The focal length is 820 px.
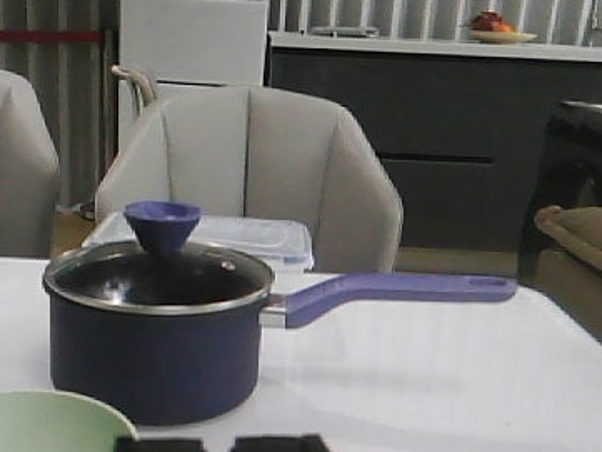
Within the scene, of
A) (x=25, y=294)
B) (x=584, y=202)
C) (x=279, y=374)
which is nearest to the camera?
(x=279, y=374)

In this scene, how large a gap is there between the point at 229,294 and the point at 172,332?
2.76 inches

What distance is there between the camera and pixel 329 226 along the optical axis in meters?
1.36

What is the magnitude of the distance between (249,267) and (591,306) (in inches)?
43.22

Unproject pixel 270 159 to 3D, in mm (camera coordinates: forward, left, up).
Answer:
(1389, 51, 112)

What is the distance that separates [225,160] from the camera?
139.0cm

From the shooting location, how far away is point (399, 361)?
723 mm

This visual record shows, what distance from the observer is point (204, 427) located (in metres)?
0.57

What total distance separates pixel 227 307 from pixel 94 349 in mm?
97

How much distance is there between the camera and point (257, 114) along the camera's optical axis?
55.68 inches

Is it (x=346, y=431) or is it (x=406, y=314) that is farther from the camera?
(x=406, y=314)

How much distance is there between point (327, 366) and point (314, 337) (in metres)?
0.06

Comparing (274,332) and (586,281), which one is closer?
(274,332)

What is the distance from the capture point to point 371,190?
4.325 ft

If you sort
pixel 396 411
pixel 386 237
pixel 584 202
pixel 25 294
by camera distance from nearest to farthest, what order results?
1. pixel 396 411
2. pixel 25 294
3. pixel 386 237
4. pixel 584 202

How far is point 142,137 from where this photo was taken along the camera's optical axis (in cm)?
131.4

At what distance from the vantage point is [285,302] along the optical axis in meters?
0.62

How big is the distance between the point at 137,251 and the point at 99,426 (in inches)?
7.81

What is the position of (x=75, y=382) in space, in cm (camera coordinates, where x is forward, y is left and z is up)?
(56.8, 16.0, -11.2)

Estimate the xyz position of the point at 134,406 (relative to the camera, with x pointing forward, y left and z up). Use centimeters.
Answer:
(55.5, 11.5, -12.5)

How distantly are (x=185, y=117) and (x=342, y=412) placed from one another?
84.4 centimetres

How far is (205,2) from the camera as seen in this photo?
326.0 cm
